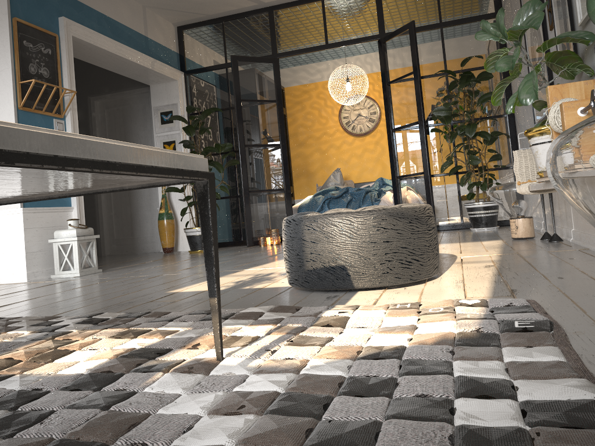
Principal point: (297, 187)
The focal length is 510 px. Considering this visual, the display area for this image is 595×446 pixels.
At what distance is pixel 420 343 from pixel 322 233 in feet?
3.26

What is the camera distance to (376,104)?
874 centimetres

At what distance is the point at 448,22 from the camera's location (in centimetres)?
588

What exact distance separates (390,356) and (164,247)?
5.63 meters

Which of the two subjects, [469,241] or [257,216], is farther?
[257,216]

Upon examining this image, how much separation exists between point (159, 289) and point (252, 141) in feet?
11.6

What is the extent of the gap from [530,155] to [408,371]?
2.78 m

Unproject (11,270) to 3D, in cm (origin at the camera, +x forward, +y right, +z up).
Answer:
(416, -231, -67)

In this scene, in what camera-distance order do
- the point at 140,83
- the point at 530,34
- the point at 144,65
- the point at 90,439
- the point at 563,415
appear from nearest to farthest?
the point at 563,415 < the point at 90,439 < the point at 530,34 < the point at 144,65 < the point at 140,83

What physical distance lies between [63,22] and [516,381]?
496 centimetres

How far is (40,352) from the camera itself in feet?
4.81

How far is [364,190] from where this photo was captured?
6681 mm

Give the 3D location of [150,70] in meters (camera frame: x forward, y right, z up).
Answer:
(6.20, -1.77, 1.42)

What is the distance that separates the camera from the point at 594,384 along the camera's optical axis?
2.83 ft

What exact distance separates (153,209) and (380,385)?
6.64 m

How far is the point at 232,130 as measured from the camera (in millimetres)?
6645

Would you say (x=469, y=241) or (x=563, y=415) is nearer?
(x=563, y=415)

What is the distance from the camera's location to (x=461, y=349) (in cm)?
114

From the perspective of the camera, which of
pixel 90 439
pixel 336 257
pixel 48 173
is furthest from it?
pixel 336 257

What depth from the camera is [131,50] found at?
5.74 m

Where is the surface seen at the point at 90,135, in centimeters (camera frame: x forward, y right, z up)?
(741, -298, 76)

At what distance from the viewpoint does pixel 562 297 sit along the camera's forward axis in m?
1.66

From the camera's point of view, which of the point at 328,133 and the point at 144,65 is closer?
the point at 144,65
